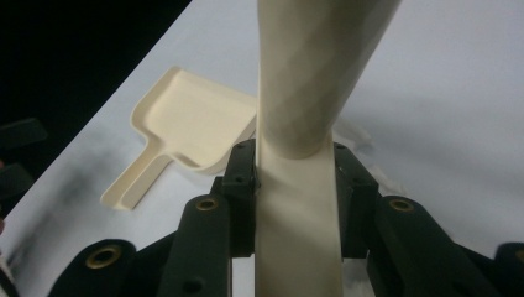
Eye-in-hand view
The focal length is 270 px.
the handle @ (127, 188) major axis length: 76 millimetres
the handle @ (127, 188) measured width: 33 millimetres
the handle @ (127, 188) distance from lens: 274 millimetres
